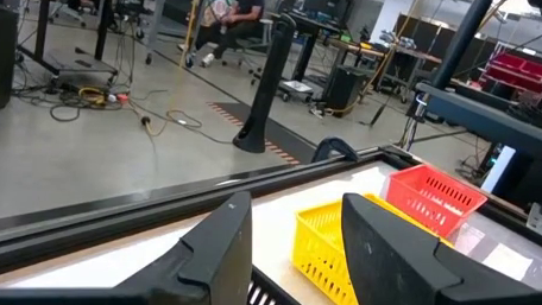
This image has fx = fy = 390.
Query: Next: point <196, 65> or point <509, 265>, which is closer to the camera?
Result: point <509, 265>
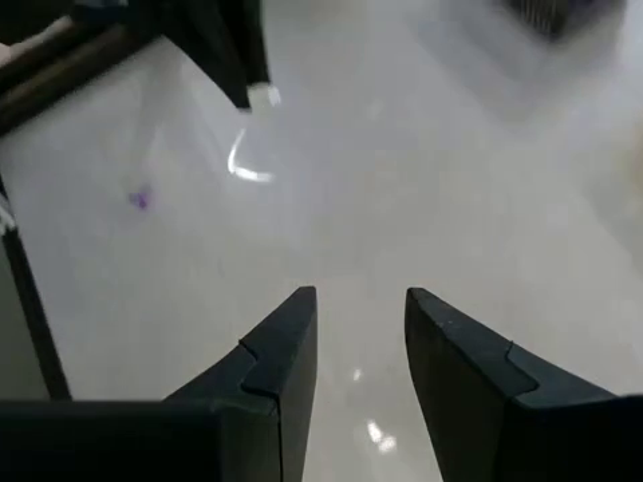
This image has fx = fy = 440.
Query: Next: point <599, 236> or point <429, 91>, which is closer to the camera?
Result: point <599, 236>
